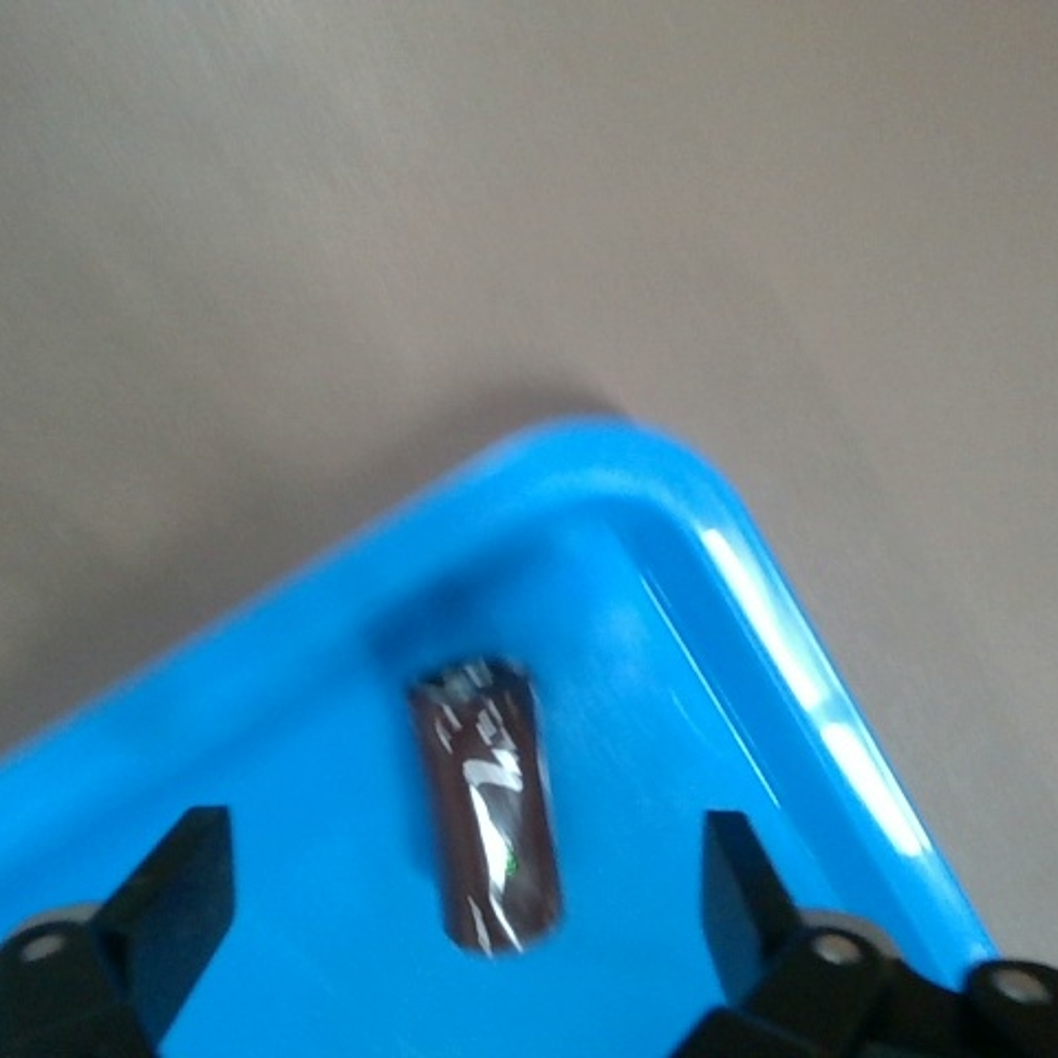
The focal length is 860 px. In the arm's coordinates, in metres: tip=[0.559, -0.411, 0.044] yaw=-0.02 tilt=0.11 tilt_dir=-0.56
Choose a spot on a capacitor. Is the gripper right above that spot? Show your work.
Capacitor: pixel (488, 803)
Going straight down, the gripper lands at: (463, 806)
Error right in the image ~ 0.005 m
Error up in the image ~ 0.000 m
Image right, in the arm's axes = (cos(yaw), sin(yaw)) = (cos(-0.02), sin(-0.02)) = (1.000, -0.020)
Image up, in the arm's axes = (-sin(yaw), cos(yaw)) = (0.020, 1.000)
Move = error right * image right + error up * image up = 0.005 * (1.000, -0.020) + 0.000 * (0.020, 1.000) = (0.005, 0.000) m
Target = tip + move = (0.559, -0.411) + (0.005, 0.000) = (0.564, -0.411) m
Length of the move = sqrt(0.005**2 + 0.000**2) = 0.005 m
Lined up (within 0.02 m)? 0.005 < 0.02, so yes
